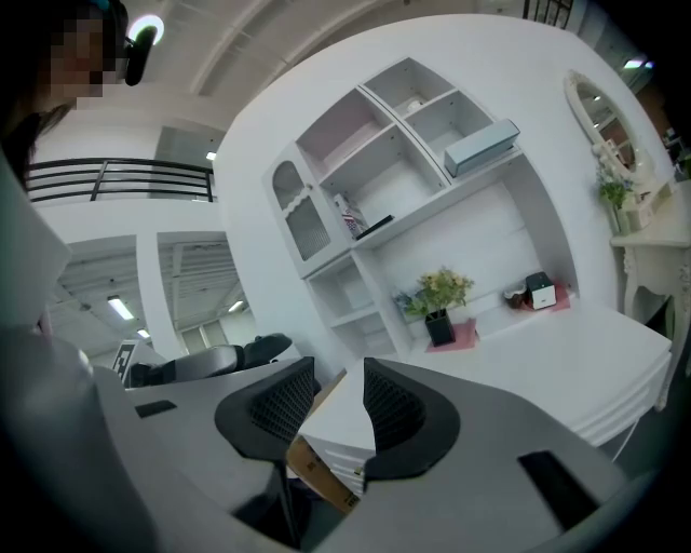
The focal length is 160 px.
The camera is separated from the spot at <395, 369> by 0.08 meters.
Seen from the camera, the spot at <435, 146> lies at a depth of 0.60 meters.
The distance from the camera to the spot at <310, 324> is 1.16 meters.
